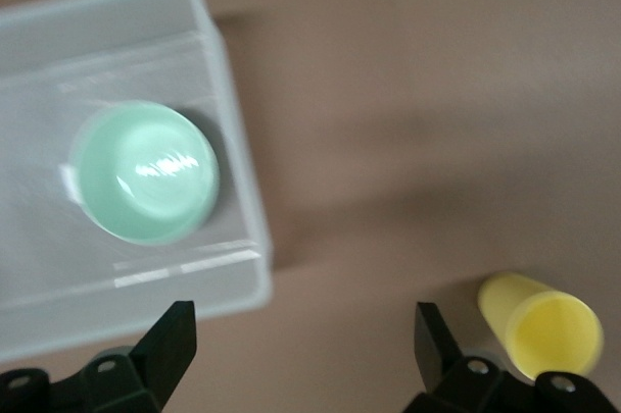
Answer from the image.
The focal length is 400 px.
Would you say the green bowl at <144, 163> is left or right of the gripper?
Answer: Left
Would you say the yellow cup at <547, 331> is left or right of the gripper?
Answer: Right
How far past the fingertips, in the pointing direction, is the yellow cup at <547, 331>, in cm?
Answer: 18.5 centimetres
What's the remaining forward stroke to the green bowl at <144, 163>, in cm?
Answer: 21.9 centimetres
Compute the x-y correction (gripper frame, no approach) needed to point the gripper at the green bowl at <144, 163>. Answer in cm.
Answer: 16.8 centimetres left, then 5.8 centimetres up
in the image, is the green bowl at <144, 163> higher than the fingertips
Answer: Yes
